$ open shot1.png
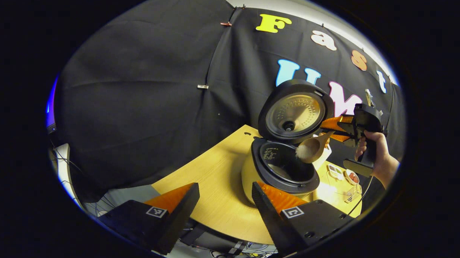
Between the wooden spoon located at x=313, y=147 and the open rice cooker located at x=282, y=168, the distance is 182mm.
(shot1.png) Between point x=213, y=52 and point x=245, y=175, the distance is 1013mm.
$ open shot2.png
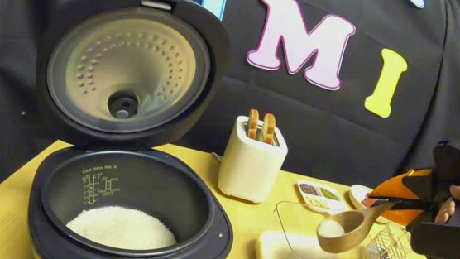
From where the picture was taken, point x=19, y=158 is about 761mm away.
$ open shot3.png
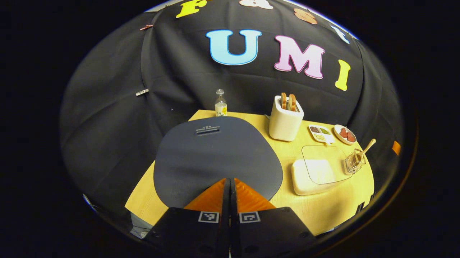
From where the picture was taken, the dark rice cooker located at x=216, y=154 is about 202mm away.
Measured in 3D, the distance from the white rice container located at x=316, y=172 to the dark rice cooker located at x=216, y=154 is 353mm.
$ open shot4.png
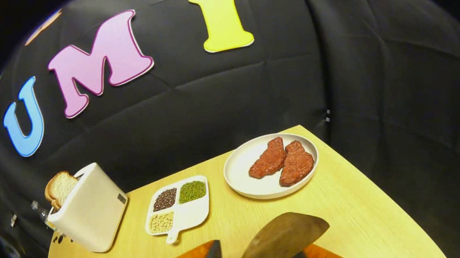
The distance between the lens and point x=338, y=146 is 749mm.
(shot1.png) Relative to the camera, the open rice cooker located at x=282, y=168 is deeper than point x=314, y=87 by 192mm.
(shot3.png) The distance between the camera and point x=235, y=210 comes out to 75mm.
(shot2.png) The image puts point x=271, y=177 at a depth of 608mm.
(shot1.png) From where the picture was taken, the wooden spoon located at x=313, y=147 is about 305mm away.
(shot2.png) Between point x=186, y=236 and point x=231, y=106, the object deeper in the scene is point x=231, y=106.
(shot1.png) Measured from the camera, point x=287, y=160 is 419mm away.
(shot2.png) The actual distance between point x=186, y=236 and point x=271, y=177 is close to 321mm.
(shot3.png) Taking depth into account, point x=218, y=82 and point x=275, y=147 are 545mm apart.
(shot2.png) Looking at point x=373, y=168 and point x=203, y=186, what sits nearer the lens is point x=203, y=186.
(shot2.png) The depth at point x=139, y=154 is 374mm.
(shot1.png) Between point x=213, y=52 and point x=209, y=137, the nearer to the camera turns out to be point x=213, y=52.
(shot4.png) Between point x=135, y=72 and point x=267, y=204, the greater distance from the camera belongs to point x=135, y=72.
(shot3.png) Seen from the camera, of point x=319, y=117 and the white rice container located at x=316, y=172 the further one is point x=319, y=117.
